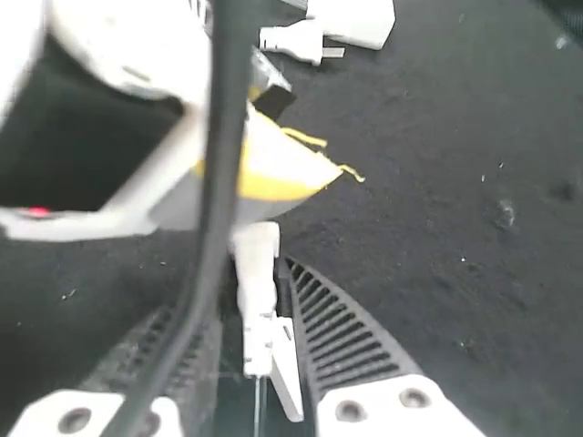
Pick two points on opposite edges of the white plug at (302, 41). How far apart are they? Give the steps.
Real size ≈ 2.4 cm
Edge pixels: (302, 20), (302, 61)
Apparent size = 61 - 20 = 41 px
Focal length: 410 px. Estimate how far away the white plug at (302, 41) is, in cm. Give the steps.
Depth = focal length · real size / apparent size = 410 · 2.4 / 41 = 24.0 cm
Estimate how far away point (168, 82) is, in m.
0.072
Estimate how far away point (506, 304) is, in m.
0.217
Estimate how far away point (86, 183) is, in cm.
8.1
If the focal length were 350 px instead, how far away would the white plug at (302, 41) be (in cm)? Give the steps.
Depth = focal length · real size / apparent size = 350 · 2.4 / 41 = 20.5 cm
